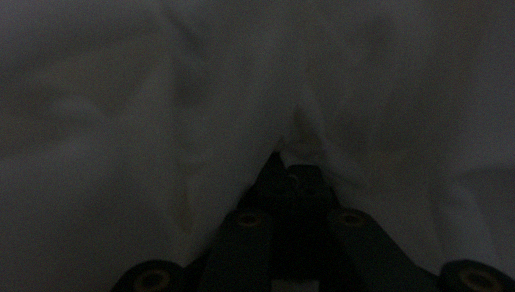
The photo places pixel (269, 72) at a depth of 8.6 cm.
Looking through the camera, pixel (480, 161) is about 8.9 cm away.
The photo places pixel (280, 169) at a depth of 8.8 cm.
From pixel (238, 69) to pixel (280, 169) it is 3.1 cm.
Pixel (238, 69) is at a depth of 8.9 cm.
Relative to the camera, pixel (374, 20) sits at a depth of 8.9 cm.
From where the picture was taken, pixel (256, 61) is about 8.7 cm away.
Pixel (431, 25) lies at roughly 8.8 cm from the camera.
